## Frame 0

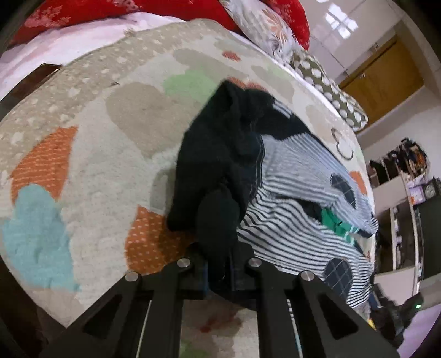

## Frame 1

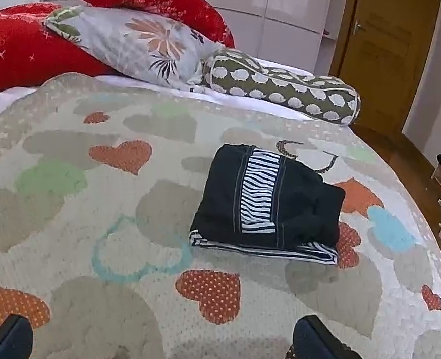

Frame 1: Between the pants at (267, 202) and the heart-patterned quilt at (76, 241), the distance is 19.6 cm.
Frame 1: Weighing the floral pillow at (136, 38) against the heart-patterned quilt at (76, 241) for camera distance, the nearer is the heart-patterned quilt.
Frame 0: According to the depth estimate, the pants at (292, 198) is 18.2 cm from the camera.
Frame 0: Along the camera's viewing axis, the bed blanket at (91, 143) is 12.3 cm out.
